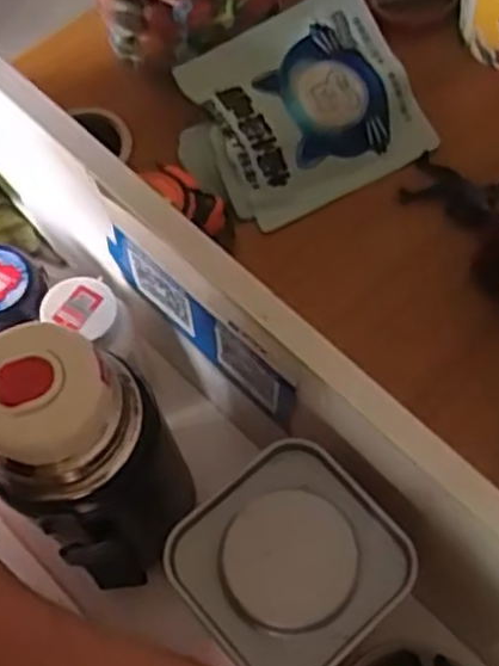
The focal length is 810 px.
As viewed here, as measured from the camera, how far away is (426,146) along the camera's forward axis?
0.556 metres

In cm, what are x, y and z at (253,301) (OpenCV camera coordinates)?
(0.2, -1.3, 34.6)

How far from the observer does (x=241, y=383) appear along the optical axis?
0.422m

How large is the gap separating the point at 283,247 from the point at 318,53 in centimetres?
13.2

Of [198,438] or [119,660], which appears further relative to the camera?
[198,438]

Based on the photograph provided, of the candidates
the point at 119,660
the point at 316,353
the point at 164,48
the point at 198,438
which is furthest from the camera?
the point at 164,48

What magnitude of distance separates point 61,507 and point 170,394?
180 mm

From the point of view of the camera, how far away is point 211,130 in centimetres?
52.3

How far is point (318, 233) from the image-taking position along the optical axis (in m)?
0.534

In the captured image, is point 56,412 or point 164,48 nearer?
point 56,412

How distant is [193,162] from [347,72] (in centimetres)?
11.8

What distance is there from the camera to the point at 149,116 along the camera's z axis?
58.1cm

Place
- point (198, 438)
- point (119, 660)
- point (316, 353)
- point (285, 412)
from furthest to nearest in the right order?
point (198, 438), point (285, 412), point (316, 353), point (119, 660)

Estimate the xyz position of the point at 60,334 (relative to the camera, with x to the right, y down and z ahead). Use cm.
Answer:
(-7.4, 0.1, 32.1)

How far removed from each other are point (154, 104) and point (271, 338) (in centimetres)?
29.5

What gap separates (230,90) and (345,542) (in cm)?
31.5

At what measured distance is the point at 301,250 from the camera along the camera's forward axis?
0.530 meters

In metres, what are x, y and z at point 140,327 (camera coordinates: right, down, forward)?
(-0.069, -0.003, 0.517)

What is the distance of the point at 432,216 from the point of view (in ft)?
1.714

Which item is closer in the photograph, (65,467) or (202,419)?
(65,467)

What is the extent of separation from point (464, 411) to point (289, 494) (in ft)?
0.608

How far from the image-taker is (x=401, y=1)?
0.606 metres

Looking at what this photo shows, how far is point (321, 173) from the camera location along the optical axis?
0.540 m
